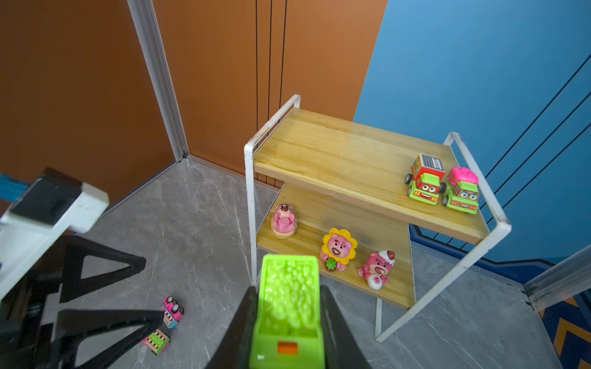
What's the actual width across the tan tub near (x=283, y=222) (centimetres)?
4.8

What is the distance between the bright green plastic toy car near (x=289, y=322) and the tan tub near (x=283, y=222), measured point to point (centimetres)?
31.1

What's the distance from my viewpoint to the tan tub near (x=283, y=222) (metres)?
0.386

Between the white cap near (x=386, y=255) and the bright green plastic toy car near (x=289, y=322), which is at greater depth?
white cap

